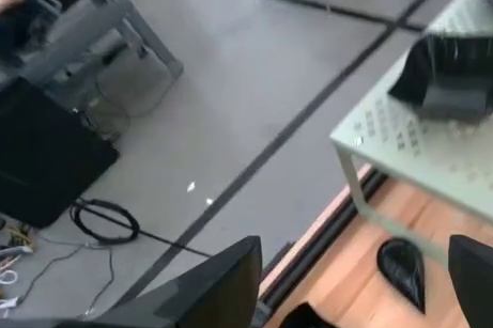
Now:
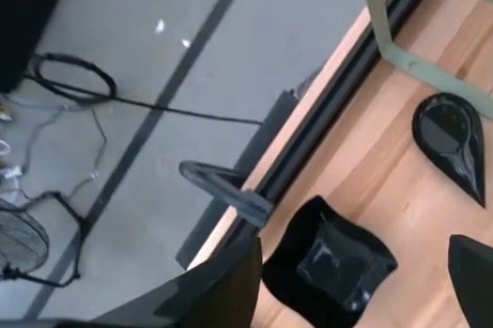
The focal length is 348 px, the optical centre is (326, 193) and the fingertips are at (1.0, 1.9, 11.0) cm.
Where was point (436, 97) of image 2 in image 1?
[394, 240]
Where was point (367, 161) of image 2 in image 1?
[344, 283]
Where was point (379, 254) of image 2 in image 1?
out of view
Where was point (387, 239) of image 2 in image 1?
out of view
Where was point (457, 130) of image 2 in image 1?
[405, 261]
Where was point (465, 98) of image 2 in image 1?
[413, 243]
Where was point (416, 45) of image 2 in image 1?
[381, 207]
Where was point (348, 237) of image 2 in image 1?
out of view
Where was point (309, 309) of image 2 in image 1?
out of view
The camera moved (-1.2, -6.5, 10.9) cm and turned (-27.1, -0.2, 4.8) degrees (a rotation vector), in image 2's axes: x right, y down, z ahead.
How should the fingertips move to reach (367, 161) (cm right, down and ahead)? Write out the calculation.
In image 1: (344, 283)
Lens distortion: small
With the camera's turn undone = (344, 283) rotated by (27.1, 0.2, -4.8) degrees = (346, 114)
Disparity in y = 114 - 161 = -47 px
Pixels from centre = 114 - 193 = -79 px
Depth = (focal length * move down - pixels from centre * move ahead) / disparity = (348 * (-6.5) - (-79) * 10.9) / (-47) = (-2262 - (-861.1)) / (-47) = -1400.9 / (-47) = 29.8 cm
Right of the camera = (x - centre x) * depth / focal length = (367 - 326) * 29.8 / 348 = 3.5 cm
Down from the camera = (y - centre y) * depth / focal length = (161 - 193) * 29.8 / 348 = -2.7 cm
Offset = (right, down, depth) - fingertips = (3.5, -2.7, 29.8) - (1.0, 1.9, 11.0) = (2.5, -4.6, 18.8) cm
Would the fingertips close on that exact spot? no
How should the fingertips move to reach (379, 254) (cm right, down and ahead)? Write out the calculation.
In image 1: out of view, so can't triangulate
Estimated depth ~ 27.1 cm
Right of the camera = (x - centre x) * depth / focal length = (379 - 326) * 27.1 / 348 = 4.1 cm
Down from the camera = (y - centre y) * depth / focal length = (254 - 193) * 27.1 / 348 = 4.8 cm
Offset = (right, down, depth) - fingertips = (4.1, 4.8, 27.1) - (1.0, 1.9, 11.0) = (3.1, 2.9, 16.1) cm
Would the fingertips close on that exact spot? no
